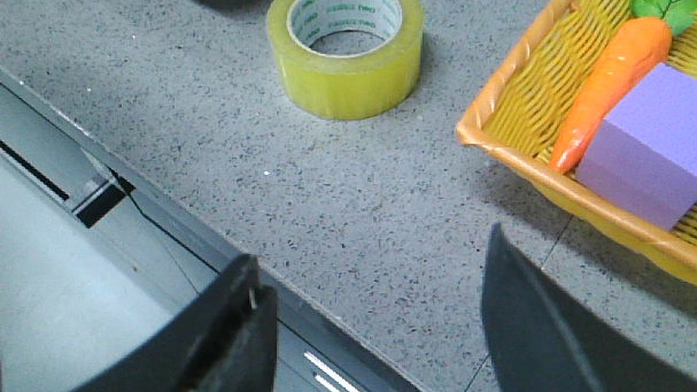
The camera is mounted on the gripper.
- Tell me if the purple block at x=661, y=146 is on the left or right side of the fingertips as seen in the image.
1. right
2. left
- 1.
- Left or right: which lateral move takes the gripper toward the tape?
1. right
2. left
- 2.
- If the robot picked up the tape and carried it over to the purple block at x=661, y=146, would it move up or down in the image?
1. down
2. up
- 1.
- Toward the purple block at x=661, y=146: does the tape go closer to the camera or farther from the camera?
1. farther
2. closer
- 2.
